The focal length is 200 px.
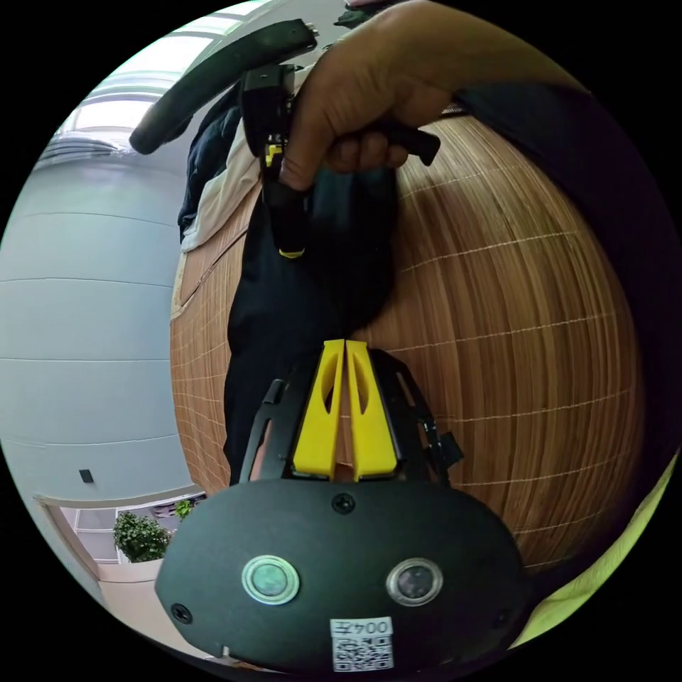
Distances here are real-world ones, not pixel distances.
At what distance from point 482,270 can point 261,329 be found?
0.32 meters

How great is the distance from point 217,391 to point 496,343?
0.61m

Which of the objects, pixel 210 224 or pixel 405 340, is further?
pixel 210 224

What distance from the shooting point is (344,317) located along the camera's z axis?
0.716ft

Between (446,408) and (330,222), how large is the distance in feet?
0.82

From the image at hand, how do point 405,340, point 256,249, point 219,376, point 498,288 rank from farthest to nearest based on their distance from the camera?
point 219,376 → point 256,249 → point 405,340 → point 498,288

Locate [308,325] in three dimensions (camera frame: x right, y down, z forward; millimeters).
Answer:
(-48, -25, 254)

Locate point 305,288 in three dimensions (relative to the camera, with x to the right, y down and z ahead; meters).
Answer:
(-0.054, -0.075, 0.259)

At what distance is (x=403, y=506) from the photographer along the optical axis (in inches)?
1.72

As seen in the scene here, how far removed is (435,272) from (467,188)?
0.10 m

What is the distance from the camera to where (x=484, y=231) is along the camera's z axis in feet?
0.47

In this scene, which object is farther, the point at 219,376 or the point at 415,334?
the point at 219,376

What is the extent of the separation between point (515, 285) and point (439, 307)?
0.07 metres

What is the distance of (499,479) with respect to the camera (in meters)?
0.13

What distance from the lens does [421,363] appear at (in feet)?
0.61

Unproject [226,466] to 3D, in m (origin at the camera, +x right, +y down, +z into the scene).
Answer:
(-0.378, 0.380, 0.499)

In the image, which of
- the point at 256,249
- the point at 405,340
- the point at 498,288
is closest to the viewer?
the point at 498,288

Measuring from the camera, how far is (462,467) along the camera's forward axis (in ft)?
0.52

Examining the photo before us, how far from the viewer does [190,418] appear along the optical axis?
73.9cm

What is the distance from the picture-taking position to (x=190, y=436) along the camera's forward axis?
768 mm

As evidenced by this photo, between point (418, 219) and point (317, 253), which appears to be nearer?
point (418, 219)

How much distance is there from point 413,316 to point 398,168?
189 millimetres

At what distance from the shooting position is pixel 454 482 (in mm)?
159
